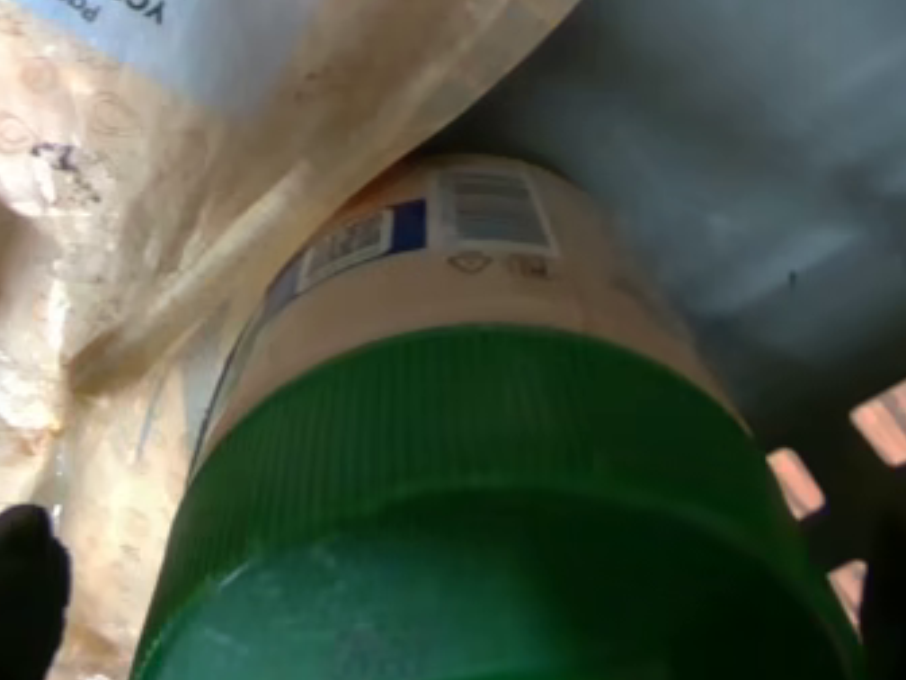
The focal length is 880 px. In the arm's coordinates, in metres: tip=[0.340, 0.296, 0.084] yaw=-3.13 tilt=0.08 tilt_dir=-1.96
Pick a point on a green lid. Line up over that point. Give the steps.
Green lid: pixel (489, 546)
Spot straight below the gripper: (409, 306)
Offset right in the picture ≈ 0.004 m
Offset up in the picture ≈ 0.023 m, ignoring height (the point only appears below the landing spot because of the viewpoint)
Picture right, in the arm's axes = (cos(yaw), sin(yaw)) = (cos(-3.13), sin(-3.13)) = (-1.000, -0.012)
Picture up, in the arm's axes = (-sin(yaw), cos(yaw)) = (0.012, -1.000)
Move = offset right × picture right + offset up × picture up = 0.004 × (-1.000, -0.012) + 0.023 × (0.012, -1.000) = (-0.004, -0.023) m
Goal = tip + move = (0.340, 0.296) + (-0.004, -0.023) = (0.336, 0.273) m
Length of the move = √((-0.004)² + (-0.023)²) = 0.023 m
Lined up before moving (within 0.02 m)? 0.023 ≥ 0.02, so no
